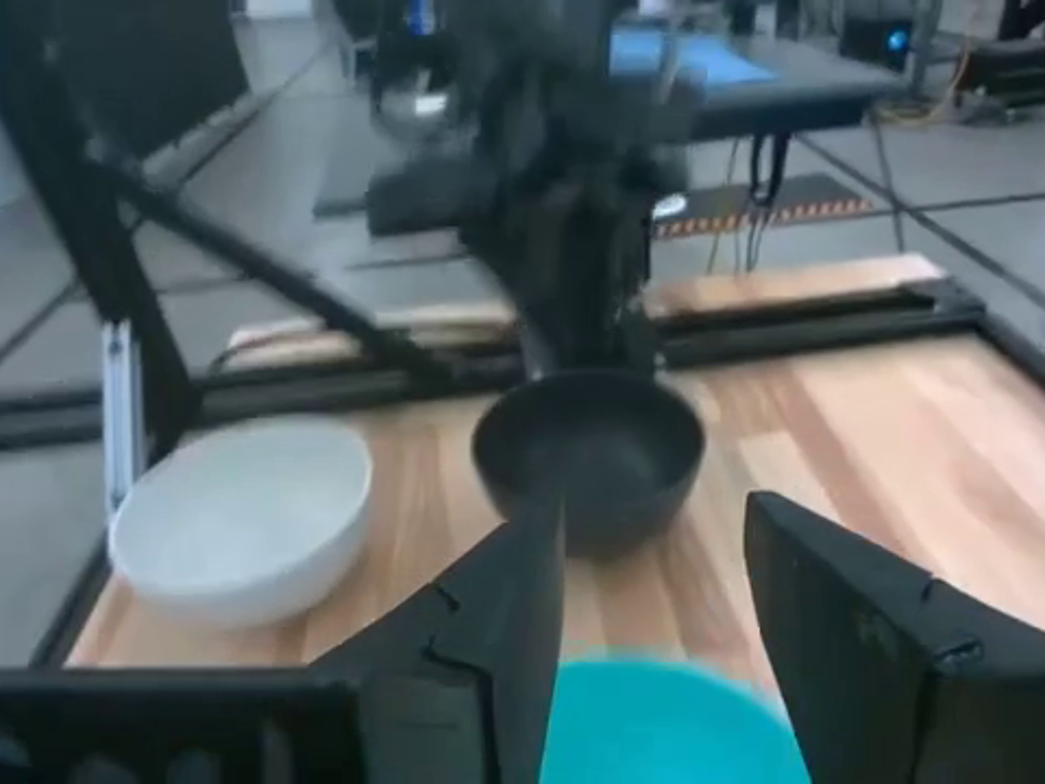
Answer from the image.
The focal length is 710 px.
the white bowl at (x=234, y=536)_width	14.7 cm.
camera-nearest of the teal bowl at (x=656, y=721) and the black top bowl at (x=588, y=438)	The teal bowl.
the white bowl at (x=234, y=536) distance to camera	47.9 cm.
